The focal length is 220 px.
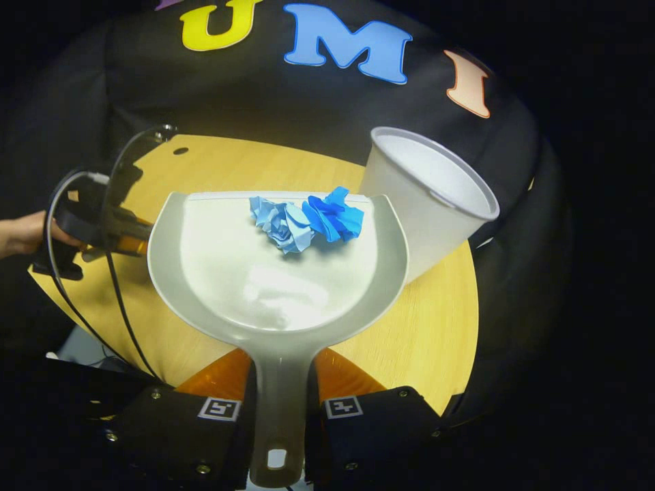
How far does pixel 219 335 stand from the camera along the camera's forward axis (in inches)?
4.28

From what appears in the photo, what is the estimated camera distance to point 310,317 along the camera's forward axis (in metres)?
0.147

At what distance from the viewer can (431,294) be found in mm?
404

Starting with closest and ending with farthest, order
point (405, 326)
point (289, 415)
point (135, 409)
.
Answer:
1. point (135, 409)
2. point (289, 415)
3. point (405, 326)

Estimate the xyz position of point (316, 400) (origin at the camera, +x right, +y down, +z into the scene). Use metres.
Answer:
(-0.001, 0.075, 0.075)

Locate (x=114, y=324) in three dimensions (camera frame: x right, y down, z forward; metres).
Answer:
(-0.329, 0.136, 0.209)

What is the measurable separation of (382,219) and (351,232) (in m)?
0.043

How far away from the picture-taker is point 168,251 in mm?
132

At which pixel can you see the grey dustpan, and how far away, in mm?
[234, 273], 150 mm

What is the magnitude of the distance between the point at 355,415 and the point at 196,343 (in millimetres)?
283

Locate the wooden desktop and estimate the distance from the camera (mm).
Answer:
[432, 328], 362 mm

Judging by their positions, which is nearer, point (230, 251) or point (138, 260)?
point (230, 251)

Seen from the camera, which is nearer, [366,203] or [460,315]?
[366,203]

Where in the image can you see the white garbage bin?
(432, 198)

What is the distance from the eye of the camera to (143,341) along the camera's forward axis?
0.217 meters

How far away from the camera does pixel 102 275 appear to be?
9.61 inches

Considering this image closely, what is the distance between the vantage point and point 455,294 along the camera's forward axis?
42.7 centimetres

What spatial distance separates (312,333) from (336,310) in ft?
0.085

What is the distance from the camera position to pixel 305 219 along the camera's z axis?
0.152m

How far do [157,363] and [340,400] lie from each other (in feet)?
0.994
